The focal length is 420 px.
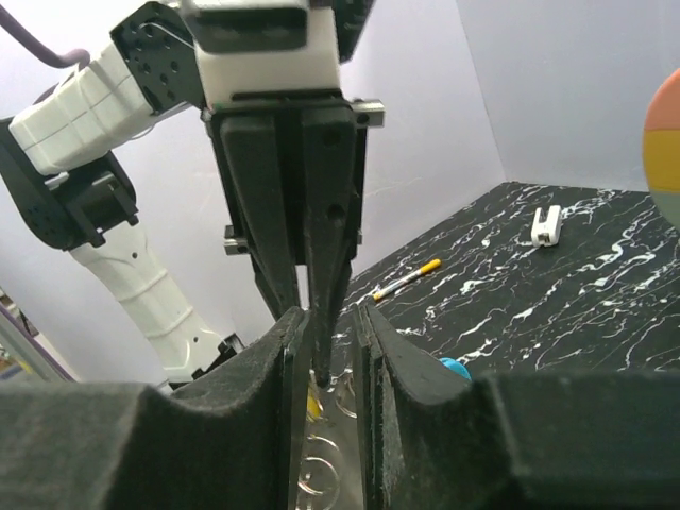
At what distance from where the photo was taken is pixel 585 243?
64.9 centimetres

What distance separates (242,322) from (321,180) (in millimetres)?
745

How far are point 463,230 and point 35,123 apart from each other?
2.387ft

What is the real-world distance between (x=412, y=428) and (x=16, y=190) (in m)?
0.463

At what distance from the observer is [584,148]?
0.789 meters

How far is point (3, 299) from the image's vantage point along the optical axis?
71.7 cm

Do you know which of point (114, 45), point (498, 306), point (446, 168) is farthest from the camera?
point (446, 168)

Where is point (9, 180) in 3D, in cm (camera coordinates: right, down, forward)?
(-30.8, -7.3, 38.3)

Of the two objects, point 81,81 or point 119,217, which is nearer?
point 81,81

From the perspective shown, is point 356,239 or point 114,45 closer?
point 356,239

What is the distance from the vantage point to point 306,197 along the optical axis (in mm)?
180

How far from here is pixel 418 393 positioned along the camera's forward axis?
0.219ft

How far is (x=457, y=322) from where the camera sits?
612mm

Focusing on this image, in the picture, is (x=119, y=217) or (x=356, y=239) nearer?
(x=356, y=239)

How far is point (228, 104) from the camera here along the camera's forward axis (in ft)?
0.569

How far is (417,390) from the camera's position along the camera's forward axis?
0.231ft

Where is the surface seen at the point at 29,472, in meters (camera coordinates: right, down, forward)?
(-0.022, 0.015, 0.029)

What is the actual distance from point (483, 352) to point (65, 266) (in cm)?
70.3

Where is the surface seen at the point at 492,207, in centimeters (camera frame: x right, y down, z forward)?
(32.7, -11.1, 90.0)

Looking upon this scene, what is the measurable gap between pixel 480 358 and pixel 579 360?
0.111 meters

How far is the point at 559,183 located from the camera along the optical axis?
34.43 inches

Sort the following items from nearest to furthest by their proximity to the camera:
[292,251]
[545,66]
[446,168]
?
[292,251] → [545,66] → [446,168]

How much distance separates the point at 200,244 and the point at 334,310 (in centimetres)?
65.4
